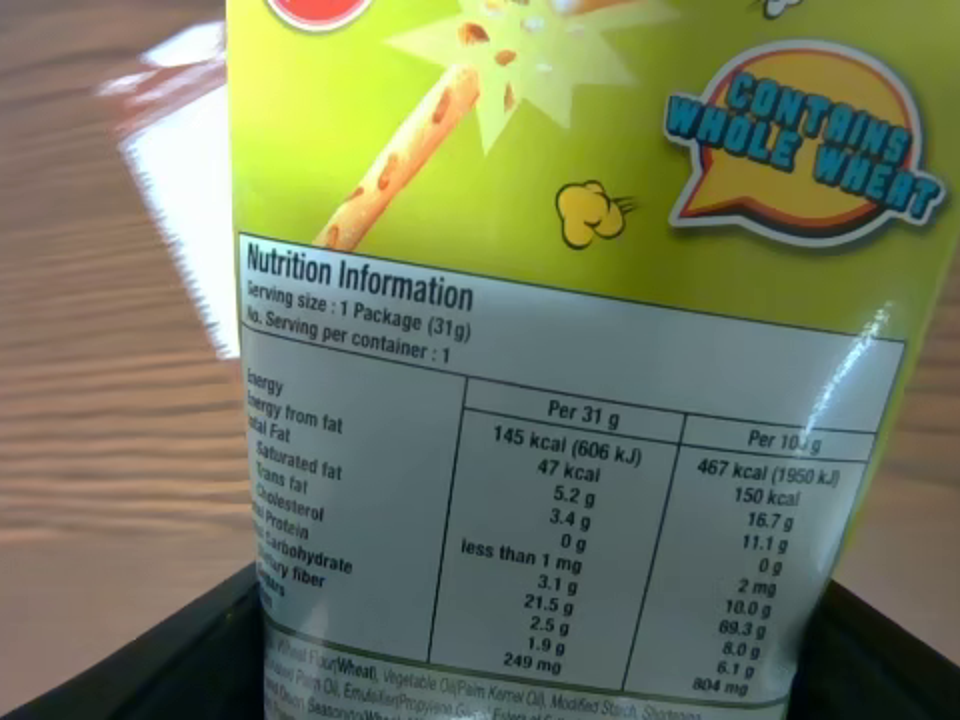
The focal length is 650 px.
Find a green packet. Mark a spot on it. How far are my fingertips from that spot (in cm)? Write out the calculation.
Where the fingertips would meet: pixel (519, 591), depth ≈ 9.5 cm
Green packet: pixel (603, 207), depth ≈ 6.4 cm
Ahead = object depth − fingertip depth = 6.4 − 9.5 = -3.1 cm
Right of the fingertips ≈ 0.9 cm
Down from the fingertips ≈ -4.9 cm
Straight-line distance = √(ahead² + right² + down²) = √((-3.1)² + 0.9² + (-4.9)²) = 5.9 cm
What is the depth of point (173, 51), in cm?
27.5
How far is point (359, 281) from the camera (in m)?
0.068
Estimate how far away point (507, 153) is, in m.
0.064
